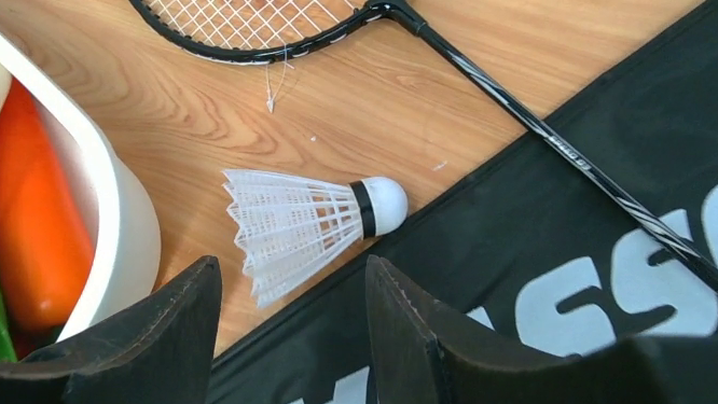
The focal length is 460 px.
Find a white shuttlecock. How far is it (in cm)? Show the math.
Location: (303, 216)
Edges: (235, 241), (406, 198)
Size in pixels = sqrt((406 - 235)^2 + (241 - 198)^2) = 176 px
True size: about 7.7 cm
Depth = focal length * true size / size in pixels = 460 * 7.7 / 176 = 20.1 cm
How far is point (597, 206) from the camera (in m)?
0.189
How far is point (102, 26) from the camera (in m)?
0.286
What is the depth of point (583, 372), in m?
0.040
